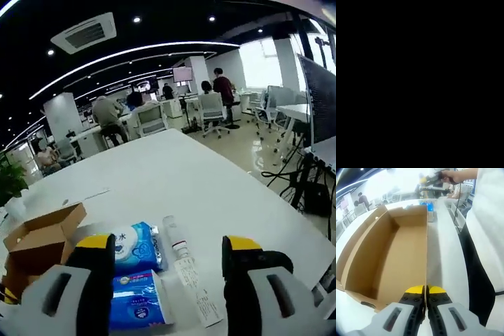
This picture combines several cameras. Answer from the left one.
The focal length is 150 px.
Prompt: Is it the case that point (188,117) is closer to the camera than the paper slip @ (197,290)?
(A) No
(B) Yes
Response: A

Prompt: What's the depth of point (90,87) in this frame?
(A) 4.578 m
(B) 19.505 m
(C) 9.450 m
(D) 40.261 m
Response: A

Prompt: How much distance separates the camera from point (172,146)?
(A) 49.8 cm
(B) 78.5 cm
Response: B

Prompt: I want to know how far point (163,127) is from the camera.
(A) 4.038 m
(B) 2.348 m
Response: B

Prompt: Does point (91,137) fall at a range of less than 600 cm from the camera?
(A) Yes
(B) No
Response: A

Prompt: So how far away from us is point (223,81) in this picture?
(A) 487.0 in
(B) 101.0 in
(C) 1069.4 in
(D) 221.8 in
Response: B

